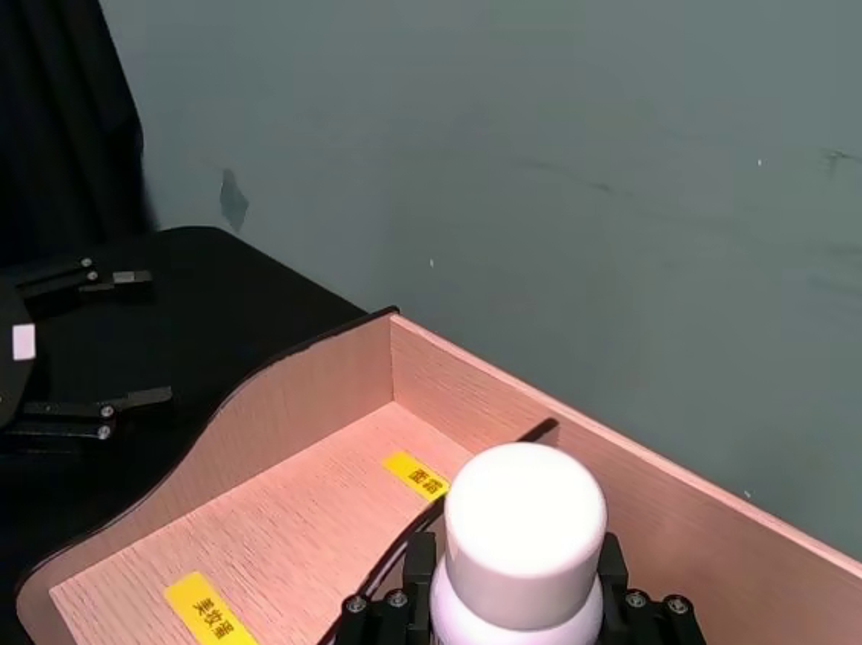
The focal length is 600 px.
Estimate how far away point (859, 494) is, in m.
0.332
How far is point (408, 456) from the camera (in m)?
0.295
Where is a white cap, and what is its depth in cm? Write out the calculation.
Pixel: (524, 507)
Edges: (525, 444), (525, 628)
Size in pixels = 628 - 444 = 184 px
Physical size ~ 3.9 cm
Depth = focal length * physical size / size in pixels = 600 * 3.9 / 184 = 12.7 cm
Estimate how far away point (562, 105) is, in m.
0.359
